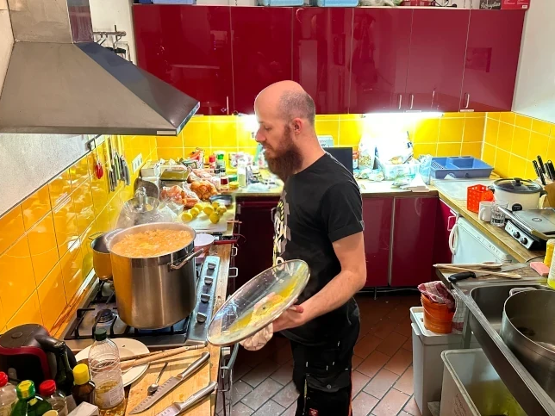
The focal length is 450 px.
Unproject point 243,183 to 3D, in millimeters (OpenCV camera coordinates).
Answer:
(-232, -165, 3109)

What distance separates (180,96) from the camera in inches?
59.0

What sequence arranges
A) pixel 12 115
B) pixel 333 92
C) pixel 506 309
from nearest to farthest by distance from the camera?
pixel 12 115, pixel 506 309, pixel 333 92

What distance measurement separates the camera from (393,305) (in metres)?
3.28

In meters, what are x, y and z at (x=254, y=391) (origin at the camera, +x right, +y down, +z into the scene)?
(-0.12, 1.00, 2.46)

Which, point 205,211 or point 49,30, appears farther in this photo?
point 205,211

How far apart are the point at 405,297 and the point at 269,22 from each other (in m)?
2.17

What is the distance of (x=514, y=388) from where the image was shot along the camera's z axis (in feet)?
4.59

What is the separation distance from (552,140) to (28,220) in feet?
9.35

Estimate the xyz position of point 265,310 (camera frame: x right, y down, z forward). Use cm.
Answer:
(-3, 25, 110)

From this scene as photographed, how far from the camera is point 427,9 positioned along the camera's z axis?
2.91 m

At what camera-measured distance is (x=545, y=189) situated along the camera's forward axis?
2.52m

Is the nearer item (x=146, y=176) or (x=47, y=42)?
(x=47, y=42)

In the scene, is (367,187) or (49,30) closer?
(49,30)

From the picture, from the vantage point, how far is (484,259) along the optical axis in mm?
2493

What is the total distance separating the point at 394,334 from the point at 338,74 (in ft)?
5.78

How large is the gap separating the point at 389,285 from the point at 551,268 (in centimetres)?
157

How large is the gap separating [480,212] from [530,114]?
945 millimetres

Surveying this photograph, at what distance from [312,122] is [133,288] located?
2.65 feet

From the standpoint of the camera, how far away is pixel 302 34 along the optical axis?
9.57ft

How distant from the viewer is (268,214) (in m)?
3.10

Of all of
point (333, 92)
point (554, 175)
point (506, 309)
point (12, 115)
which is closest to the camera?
point (12, 115)

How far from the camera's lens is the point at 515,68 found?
3.08 m
